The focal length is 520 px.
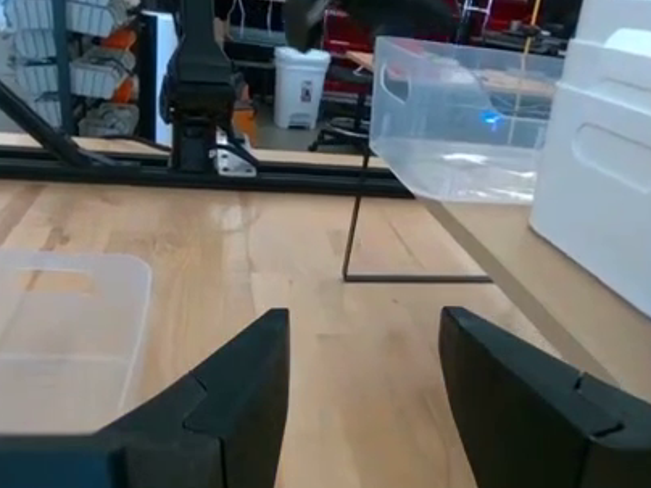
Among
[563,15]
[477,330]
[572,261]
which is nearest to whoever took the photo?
[477,330]

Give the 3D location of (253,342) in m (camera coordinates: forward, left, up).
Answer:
(0.086, 0.012, -0.016)

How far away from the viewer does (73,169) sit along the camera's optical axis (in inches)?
24.79

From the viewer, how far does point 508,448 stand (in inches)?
3.03

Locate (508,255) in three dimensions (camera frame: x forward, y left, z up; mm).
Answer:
(272, -95, -6)

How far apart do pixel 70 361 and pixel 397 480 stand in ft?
0.775

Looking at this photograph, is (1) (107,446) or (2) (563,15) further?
(2) (563,15)

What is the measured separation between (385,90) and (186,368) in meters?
0.245

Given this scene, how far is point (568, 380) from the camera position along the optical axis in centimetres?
7.2

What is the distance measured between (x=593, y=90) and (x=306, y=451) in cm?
25.6

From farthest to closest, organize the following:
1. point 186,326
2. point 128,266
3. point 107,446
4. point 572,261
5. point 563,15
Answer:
1. point 563,15
2. point 186,326
3. point 128,266
4. point 572,261
5. point 107,446

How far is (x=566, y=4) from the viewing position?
11.419ft

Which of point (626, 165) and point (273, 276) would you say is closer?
point (626, 165)

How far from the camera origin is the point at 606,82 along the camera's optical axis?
23.5 cm

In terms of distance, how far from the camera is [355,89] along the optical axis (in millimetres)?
3667

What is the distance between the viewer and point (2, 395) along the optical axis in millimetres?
325

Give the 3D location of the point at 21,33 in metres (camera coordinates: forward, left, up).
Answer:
(2.268, 1.364, 0.947)

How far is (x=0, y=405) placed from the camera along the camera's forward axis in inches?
12.55

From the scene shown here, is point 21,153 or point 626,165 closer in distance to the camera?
point 626,165

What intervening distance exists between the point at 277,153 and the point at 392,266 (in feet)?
1.172

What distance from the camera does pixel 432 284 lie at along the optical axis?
0.538 metres

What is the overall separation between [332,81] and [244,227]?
3250mm

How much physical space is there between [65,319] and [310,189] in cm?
38.1
